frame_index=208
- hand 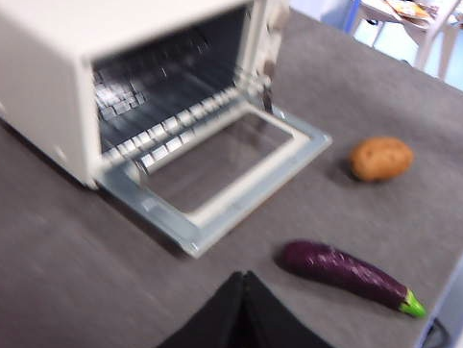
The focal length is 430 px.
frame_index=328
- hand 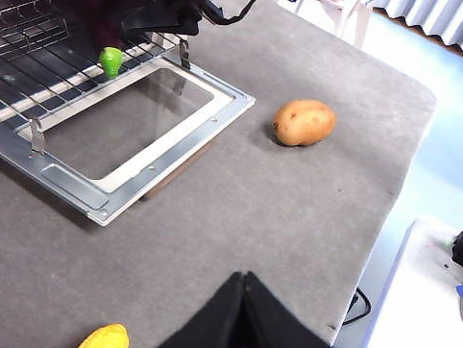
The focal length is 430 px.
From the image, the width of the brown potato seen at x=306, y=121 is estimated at 63 mm.
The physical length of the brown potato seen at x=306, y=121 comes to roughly 89 mm.
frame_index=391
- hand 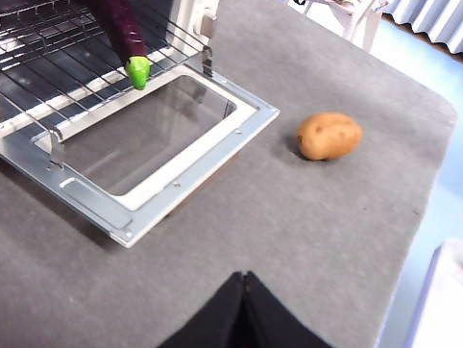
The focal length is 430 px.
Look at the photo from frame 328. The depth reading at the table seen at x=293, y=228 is 515 mm.
